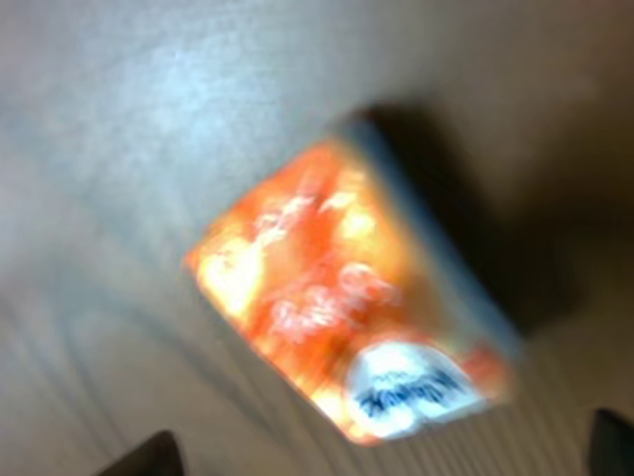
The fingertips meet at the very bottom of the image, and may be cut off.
> Across and up/down, how far is the orange snack packet at [334, 277] from where the TCP is pointing? Answer in a sentence.
Correction is 0.008 m to the left and 0.024 m up.
> how far is the orange snack packet at [334, 277] in front of gripper along the direction its pointing
Answer in a sentence.
It's 0.030 m.
